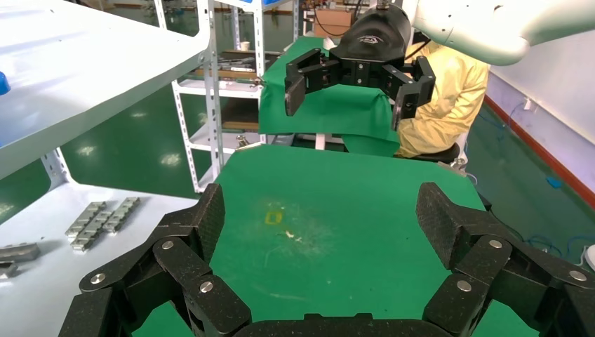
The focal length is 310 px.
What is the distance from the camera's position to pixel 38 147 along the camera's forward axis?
0.919ft

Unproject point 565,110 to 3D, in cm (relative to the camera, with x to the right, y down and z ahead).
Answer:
(237.9, -54.9, 269.6)

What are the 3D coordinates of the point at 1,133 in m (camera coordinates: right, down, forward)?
(-0.274, -0.036, 0.280)

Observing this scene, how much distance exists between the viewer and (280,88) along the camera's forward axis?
1.414 meters

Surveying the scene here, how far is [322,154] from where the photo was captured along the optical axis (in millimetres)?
808

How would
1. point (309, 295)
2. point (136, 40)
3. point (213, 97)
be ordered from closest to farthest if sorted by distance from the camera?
point (309, 295), point (136, 40), point (213, 97)

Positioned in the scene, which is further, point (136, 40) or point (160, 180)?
point (160, 180)

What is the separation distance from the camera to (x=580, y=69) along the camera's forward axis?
2595 millimetres

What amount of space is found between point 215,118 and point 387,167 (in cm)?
43.7

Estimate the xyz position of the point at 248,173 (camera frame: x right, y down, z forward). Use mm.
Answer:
(-118, 2, 722)

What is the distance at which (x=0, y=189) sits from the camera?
2134 millimetres

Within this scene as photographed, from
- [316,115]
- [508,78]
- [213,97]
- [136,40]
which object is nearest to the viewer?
[136,40]

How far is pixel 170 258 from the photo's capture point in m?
0.100

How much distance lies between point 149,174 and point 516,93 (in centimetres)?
384.7

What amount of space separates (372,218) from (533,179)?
274.0 centimetres

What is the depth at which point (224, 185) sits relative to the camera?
67.7 cm

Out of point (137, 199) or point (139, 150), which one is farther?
point (139, 150)

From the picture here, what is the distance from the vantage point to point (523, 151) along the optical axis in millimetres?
3013

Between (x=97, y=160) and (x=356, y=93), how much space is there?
2.132 meters

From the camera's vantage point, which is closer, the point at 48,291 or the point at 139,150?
the point at 48,291

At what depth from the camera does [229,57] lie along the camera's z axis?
6.001 feet

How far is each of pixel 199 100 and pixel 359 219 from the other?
3140 millimetres

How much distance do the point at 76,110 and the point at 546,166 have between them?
11.615ft
